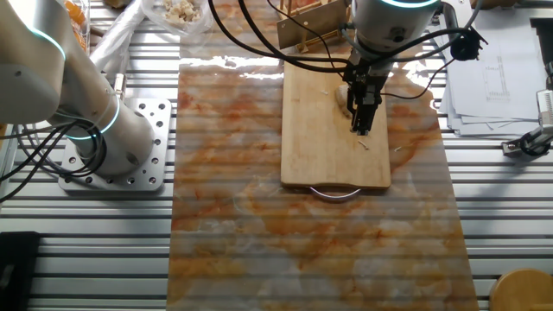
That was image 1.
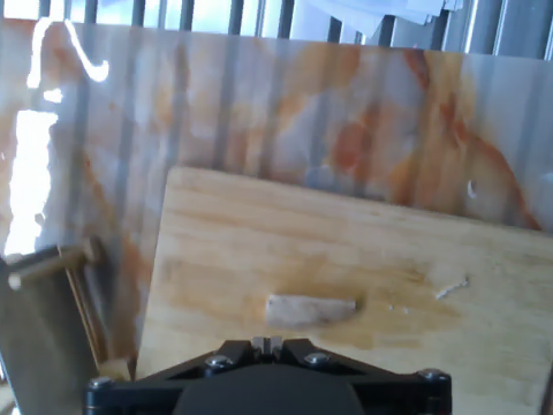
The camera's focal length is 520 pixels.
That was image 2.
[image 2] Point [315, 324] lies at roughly 42.1cm from the camera.
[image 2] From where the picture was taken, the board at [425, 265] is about 41.7cm away.
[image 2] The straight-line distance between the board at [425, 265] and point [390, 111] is 12.8cm.
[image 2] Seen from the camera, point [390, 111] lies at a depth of 42.6cm.
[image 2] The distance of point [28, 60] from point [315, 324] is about 32.1cm.
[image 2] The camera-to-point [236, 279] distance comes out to 42.7cm.
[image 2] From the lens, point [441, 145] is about 42.7cm away.
